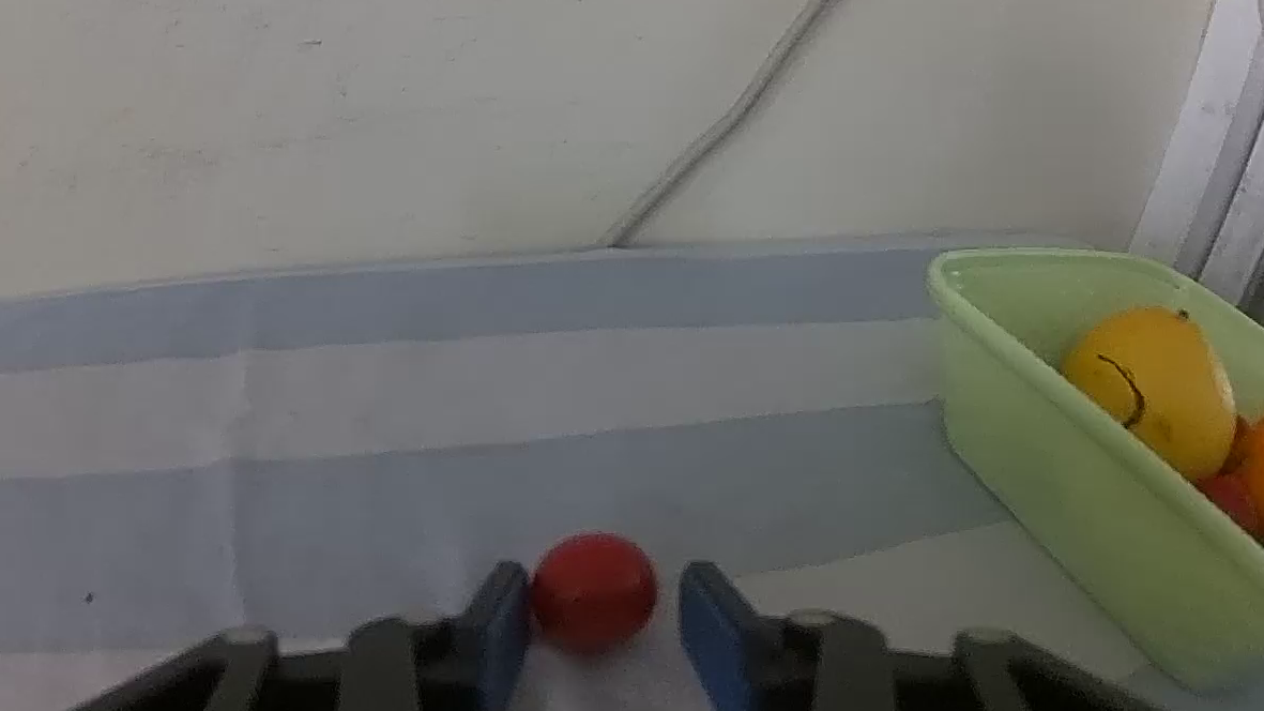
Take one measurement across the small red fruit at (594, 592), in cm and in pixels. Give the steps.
Actual span ≈ 2.5 cm
Endpoints: (594, 533), (594, 657)
Span in pixels = 657 - 533 = 124 px
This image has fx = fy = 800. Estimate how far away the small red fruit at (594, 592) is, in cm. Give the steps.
Depth = focal length * actual span / span in pixels = 800 * 2.5 / 124 = 16.1 cm
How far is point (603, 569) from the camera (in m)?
0.151
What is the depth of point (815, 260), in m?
0.362
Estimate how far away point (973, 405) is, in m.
0.217
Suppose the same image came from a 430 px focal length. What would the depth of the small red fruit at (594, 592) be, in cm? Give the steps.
Depth = focal length * actual span / span in pixels = 430 * 2.5 / 124 = 8.7 cm
